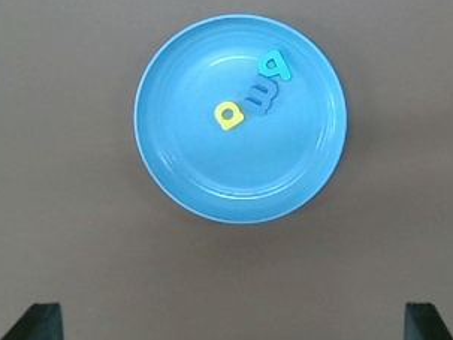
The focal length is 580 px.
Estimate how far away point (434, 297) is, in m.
0.585
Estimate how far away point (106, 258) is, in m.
0.582
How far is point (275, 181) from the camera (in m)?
0.561
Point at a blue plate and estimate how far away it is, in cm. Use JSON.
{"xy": [256, 171], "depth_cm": 56.1}
